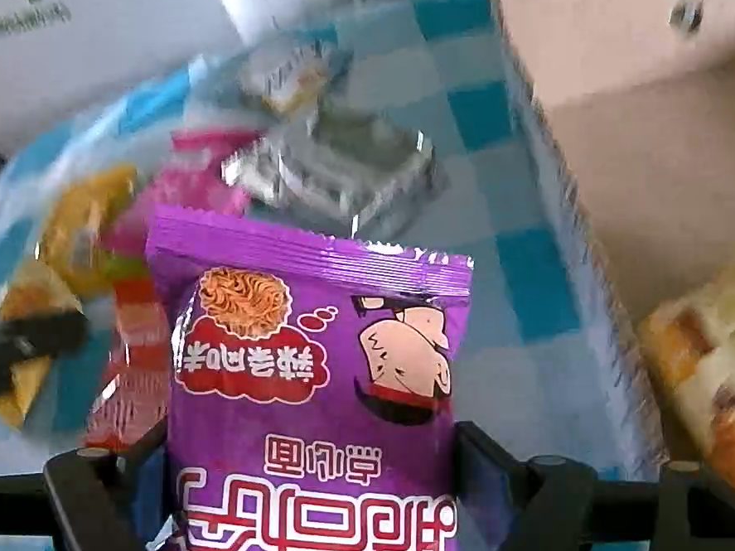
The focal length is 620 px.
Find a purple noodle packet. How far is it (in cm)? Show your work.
Location: (310, 394)
Edge pixels: (170, 401), (452, 417)
Size in the image = sqrt((452 - 170)^2 + (417 - 401)^2) = 282 px
Actual size ≈ 5.5 cm
Depth = focal length * actual size / size in the image = 620 * 5.5 / 282 = 12.1 cm
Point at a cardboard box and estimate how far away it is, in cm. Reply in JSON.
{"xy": [711, 99], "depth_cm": 25.1}
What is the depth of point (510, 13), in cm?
23.8
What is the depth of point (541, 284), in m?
0.246
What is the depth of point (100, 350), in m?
0.301
